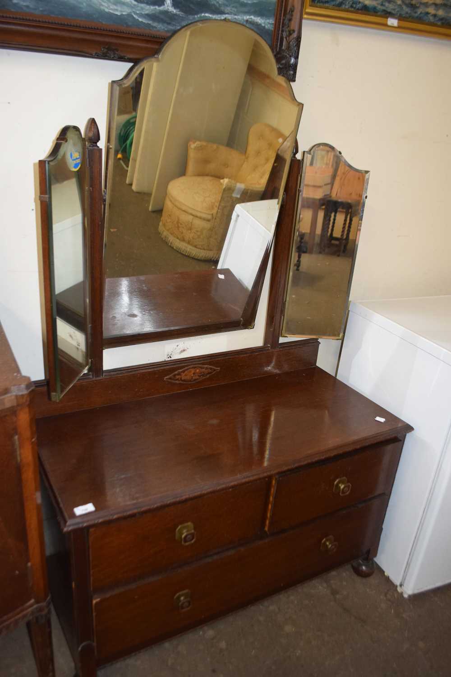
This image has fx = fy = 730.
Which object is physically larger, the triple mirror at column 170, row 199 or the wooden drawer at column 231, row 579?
The triple mirror
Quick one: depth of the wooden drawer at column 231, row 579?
Approx. 196 centimeters
